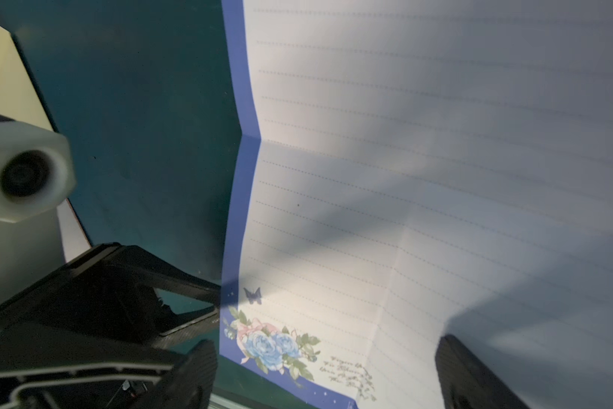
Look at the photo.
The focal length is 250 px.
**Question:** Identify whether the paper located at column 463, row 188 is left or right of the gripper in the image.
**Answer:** Right

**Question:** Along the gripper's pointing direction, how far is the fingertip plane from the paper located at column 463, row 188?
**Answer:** Around 20 mm

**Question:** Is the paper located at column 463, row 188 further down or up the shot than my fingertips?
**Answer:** Up

